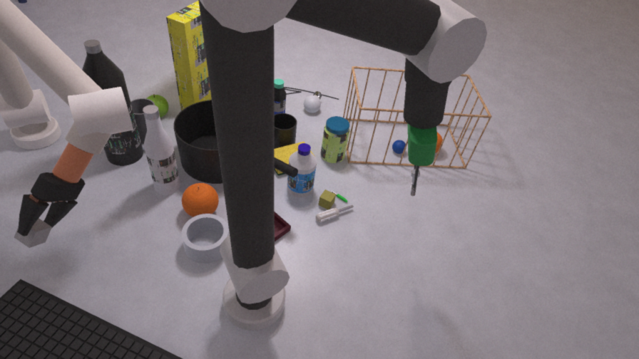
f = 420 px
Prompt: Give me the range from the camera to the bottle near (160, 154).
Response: 911 millimetres

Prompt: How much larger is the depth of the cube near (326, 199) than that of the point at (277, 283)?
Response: 289 millimetres

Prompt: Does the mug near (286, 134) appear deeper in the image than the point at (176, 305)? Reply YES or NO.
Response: YES

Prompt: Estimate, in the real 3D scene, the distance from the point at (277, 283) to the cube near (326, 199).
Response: 329 millimetres

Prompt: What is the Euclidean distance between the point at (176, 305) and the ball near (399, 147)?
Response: 703 millimetres

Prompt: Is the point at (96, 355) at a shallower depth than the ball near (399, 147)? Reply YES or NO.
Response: YES

